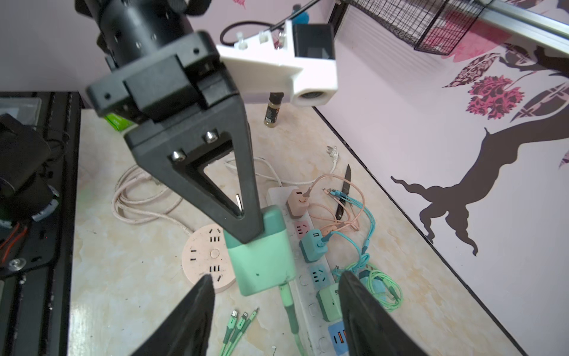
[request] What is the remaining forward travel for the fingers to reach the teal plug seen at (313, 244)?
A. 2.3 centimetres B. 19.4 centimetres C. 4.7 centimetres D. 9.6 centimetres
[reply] B
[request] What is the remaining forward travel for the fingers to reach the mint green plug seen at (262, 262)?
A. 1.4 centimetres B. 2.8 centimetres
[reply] B
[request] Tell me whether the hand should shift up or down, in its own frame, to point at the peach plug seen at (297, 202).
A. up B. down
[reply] B
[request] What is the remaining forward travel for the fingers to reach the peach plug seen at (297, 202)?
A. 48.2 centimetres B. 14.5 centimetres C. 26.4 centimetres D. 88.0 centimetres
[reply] C
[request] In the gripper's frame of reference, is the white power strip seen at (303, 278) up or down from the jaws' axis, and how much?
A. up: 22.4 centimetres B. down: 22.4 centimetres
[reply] B
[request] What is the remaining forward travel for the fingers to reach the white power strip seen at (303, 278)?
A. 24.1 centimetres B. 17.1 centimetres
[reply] B
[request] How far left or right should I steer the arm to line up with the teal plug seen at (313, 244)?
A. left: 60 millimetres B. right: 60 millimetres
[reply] B
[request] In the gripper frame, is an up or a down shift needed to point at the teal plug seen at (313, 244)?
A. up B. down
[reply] B
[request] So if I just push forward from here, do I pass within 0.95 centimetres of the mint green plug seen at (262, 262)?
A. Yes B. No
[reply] B
